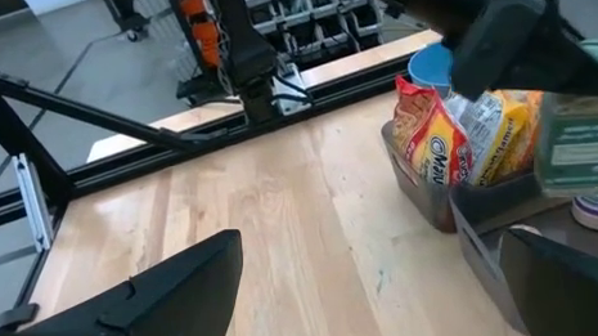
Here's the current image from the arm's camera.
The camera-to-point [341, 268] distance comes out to 0.457 m.
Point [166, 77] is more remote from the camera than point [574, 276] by 3.087 m.
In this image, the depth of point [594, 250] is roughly 0.378 m.
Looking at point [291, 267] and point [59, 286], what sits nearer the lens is point [291, 267].
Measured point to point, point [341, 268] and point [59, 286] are 0.389 m apart.
